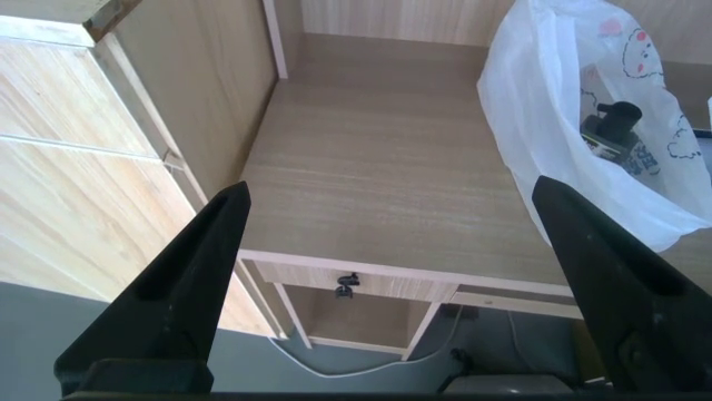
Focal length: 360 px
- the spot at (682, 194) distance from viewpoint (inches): 14.1
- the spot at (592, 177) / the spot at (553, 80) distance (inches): 4.2
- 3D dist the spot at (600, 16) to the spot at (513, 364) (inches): 33.6
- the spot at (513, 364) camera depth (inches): 38.7
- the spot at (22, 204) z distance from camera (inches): 20.3
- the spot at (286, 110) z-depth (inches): 22.1
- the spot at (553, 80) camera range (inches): 14.7
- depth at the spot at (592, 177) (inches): 13.8
